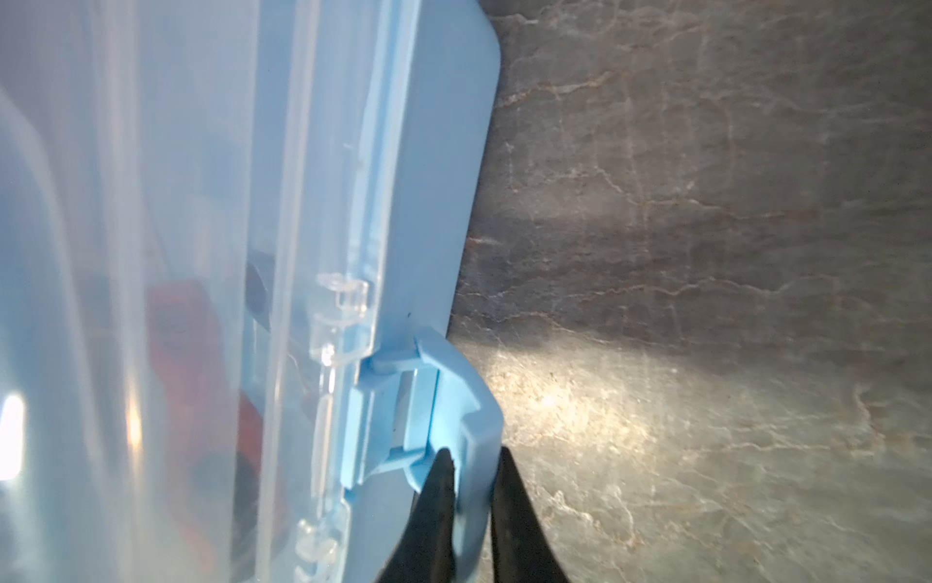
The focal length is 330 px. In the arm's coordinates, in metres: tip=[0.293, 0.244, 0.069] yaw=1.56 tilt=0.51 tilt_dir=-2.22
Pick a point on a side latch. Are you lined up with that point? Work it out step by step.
Side latch: pixel (455, 394)
Going straight down, the gripper lands at: (521, 384)
Error right in the picture ≈ -0.003 m
Error up in the picture ≈ 0.022 m (measured in the arm's xy plane; from this camera angle, the point appears below the landing spot)
Picture right, in the arm's axes = (cos(yaw), sin(yaw)) = (cos(1.56), sin(1.56)) = (0.011, 1.000)
Picture up, in the arm's axes = (-sin(yaw), cos(yaw)) = (-1.000, 0.011)
Move = error right · picture right + error up · picture up = -0.003 · (0.011, 1.000) + 0.022 · (-1.000, 0.011) = (-0.022, -0.003) m
Target = tip + move = (0.293, 0.244) + (-0.022, -0.003) = (0.271, 0.241) m
Length of the move = √((-0.022)² + (-0.003)²) = 0.022 m
Lined up (within 0.02 m)? 0.022 ≥ 0.02, so no
